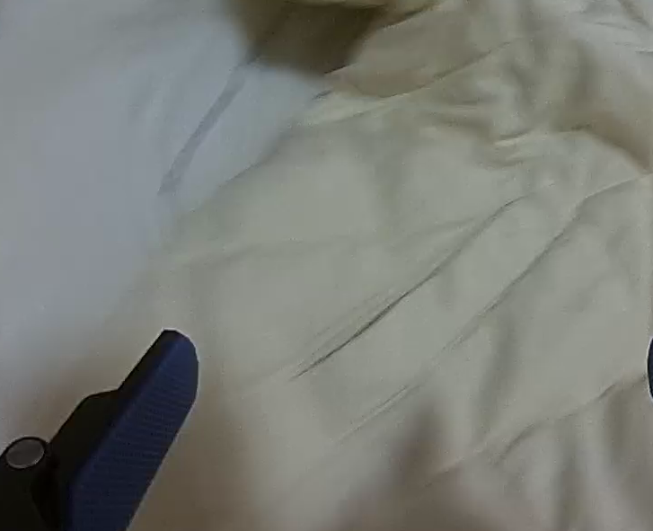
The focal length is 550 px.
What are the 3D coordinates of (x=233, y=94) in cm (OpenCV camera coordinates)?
(-5.3, -9.1, 29.1)

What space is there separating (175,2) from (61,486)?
0.310m

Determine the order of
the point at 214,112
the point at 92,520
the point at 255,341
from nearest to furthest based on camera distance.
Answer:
the point at 92,520, the point at 255,341, the point at 214,112

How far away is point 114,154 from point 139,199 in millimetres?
28

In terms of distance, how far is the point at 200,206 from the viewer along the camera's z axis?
252 mm

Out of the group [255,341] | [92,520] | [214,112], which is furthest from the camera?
[214,112]

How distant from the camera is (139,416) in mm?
92

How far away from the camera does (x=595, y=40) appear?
0.252 metres

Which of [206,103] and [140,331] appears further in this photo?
[206,103]

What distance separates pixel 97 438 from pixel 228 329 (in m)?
0.137

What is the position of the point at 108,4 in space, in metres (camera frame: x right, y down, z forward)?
(-0.130, -0.140, 0.273)

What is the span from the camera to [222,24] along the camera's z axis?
315mm

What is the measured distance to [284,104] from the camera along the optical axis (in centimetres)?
28.9

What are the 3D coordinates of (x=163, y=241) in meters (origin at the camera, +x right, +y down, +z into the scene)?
(-0.074, -0.009, 0.243)

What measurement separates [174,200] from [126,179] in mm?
28

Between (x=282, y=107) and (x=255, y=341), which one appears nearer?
(x=255, y=341)

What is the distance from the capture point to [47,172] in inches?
9.11

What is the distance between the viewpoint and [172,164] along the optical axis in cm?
26.3

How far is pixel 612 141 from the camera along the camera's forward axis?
0.231 m

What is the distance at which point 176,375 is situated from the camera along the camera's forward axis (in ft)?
0.349

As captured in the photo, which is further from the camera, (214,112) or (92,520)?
(214,112)

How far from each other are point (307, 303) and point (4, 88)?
177mm

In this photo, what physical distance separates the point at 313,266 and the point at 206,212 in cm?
5.9
